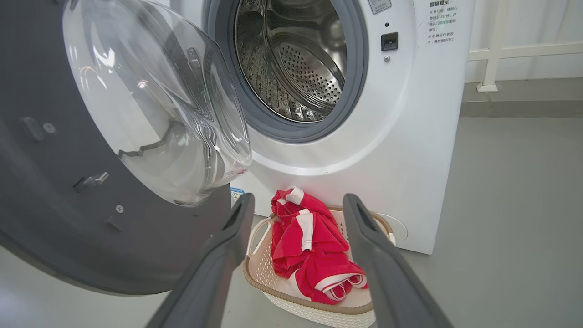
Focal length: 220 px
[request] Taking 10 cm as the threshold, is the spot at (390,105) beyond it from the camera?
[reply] Yes
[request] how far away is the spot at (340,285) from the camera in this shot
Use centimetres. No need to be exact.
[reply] About 43 cm
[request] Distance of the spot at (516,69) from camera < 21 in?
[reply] No
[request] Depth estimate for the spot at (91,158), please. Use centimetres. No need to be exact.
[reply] About 16 cm
